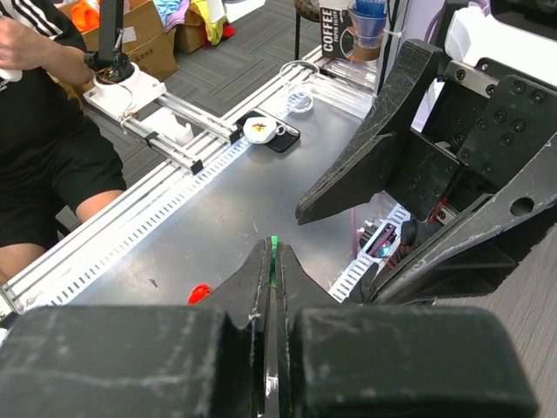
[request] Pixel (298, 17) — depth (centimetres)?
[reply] approximately 158.8 centimeters
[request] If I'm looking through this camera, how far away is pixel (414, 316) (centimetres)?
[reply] approximately 3.4 centimeters
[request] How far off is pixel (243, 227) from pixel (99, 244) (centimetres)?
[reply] approximately 28.0 centimeters
